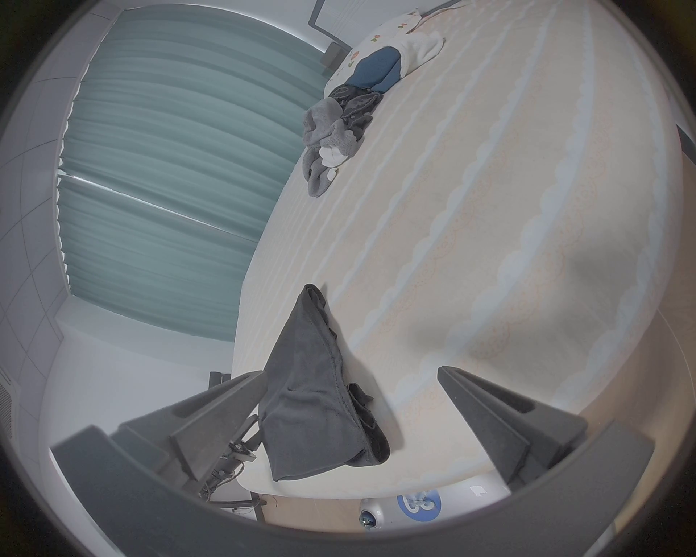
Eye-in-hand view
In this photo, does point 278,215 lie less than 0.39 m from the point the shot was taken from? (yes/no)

No

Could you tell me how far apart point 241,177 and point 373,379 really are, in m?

~1.671 m

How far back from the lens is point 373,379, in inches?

~6.4 in

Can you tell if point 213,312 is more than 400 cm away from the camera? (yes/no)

No

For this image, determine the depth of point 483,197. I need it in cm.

~12.2 cm

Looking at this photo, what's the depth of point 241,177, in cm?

~126.5 cm

